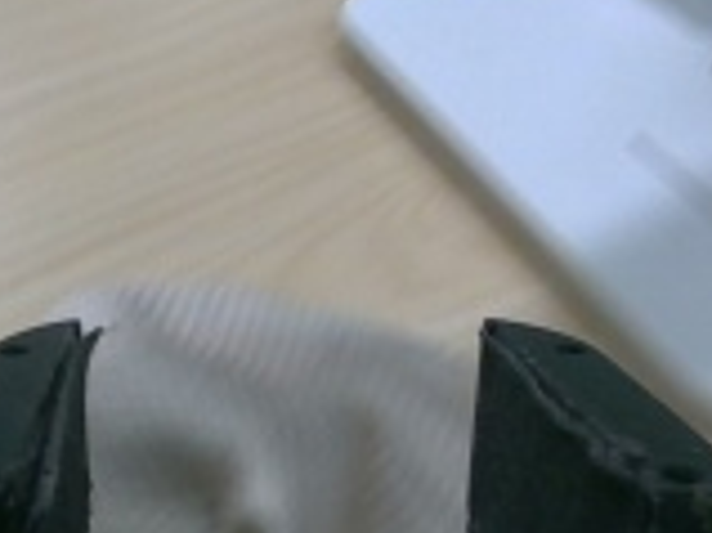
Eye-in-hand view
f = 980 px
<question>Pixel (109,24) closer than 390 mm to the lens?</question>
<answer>yes</answer>
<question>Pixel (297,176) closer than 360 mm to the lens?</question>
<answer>yes</answer>
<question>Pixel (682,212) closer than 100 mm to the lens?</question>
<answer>no</answer>
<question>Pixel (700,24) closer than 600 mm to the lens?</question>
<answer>yes</answer>
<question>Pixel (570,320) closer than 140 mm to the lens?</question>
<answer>no</answer>
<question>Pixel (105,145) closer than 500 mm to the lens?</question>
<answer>yes</answer>
